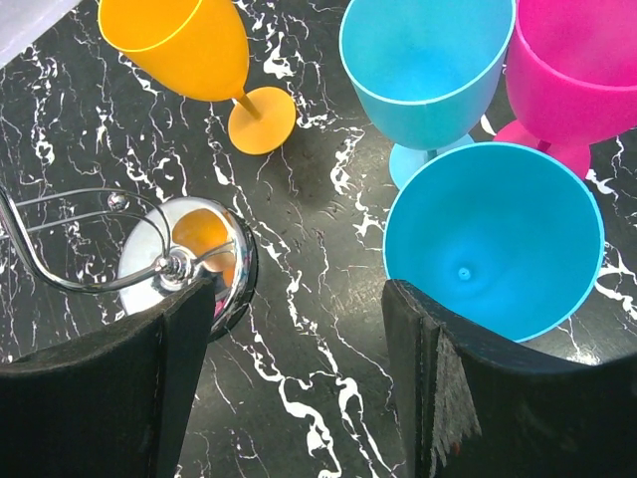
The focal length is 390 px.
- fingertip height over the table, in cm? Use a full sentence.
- The tool tip's height over the table is 18.9cm.
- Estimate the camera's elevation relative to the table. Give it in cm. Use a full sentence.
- The camera is 32.9cm above the table.
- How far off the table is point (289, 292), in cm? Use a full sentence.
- Relative to the table, the height of point (289, 292) is 0.0cm.
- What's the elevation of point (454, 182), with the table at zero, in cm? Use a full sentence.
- Point (454, 182) is 13.1cm above the table.
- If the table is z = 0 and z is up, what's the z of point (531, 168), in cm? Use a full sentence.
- Measured up from the table, point (531, 168) is at 15.1cm.
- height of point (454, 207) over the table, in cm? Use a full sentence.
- Measured up from the table, point (454, 207) is at 10.7cm.
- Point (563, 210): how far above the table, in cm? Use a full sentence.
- Measured up from the table, point (563, 210) is at 13.9cm.
